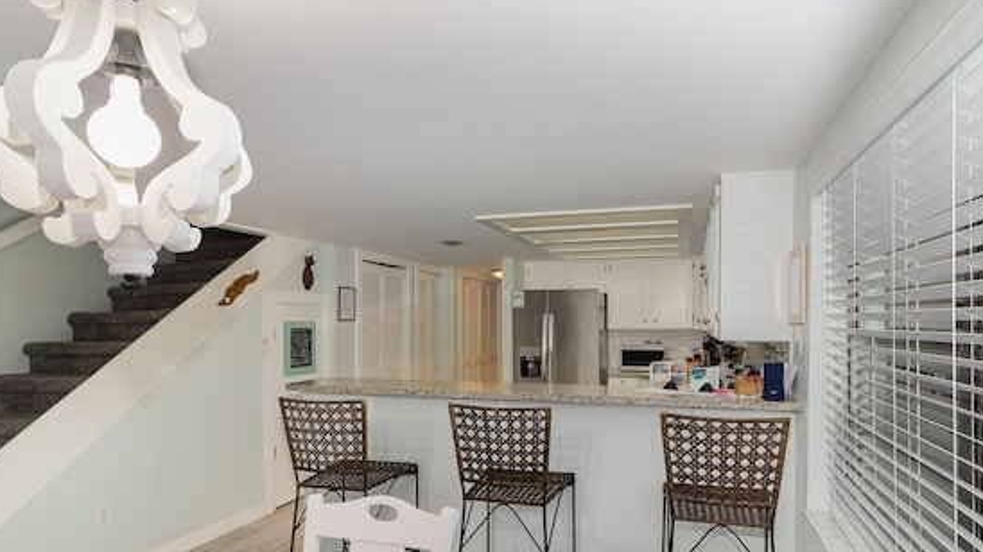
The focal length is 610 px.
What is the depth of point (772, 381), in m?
2.695
